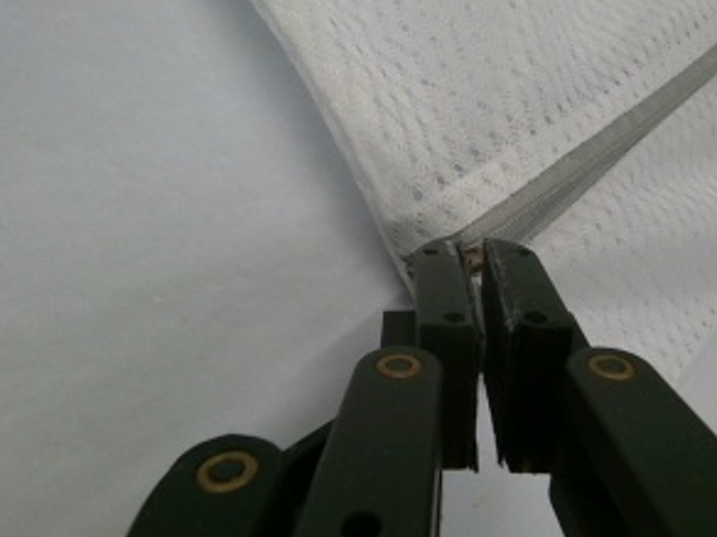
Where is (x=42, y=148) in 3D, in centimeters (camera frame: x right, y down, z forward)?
(-6.2, -2.4, 11.2)

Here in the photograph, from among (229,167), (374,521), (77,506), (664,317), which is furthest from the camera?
(664,317)

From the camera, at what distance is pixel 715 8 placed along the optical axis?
0.194 m

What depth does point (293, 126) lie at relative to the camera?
0.131 metres

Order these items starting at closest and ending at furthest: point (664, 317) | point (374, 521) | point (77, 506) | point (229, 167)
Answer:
point (374, 521) < point (77, 506) < point (229, 167) < point (664, 317)

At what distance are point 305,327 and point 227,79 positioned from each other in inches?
2.37

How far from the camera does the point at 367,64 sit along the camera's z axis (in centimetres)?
13.7

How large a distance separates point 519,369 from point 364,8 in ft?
0.348

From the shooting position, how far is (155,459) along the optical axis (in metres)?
0.107

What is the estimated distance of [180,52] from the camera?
0.412 feet

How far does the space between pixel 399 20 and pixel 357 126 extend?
0.118 ft

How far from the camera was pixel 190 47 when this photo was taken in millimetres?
126

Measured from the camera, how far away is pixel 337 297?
0.125 m

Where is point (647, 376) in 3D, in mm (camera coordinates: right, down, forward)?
(38, 14, 66)

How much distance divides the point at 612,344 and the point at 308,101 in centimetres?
10.9

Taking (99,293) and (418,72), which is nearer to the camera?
(99,293)

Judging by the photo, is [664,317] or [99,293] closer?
[99,293]

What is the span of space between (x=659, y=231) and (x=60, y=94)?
0.537ft

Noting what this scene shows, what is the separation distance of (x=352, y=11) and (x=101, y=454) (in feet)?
0.380

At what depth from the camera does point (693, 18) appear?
0.188 m

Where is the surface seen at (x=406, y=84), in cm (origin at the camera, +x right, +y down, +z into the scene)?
(1.3, -4.8, 14.1)

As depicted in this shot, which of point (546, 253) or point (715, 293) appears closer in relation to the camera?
point (546, 253)

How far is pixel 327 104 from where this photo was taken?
0.426 ft
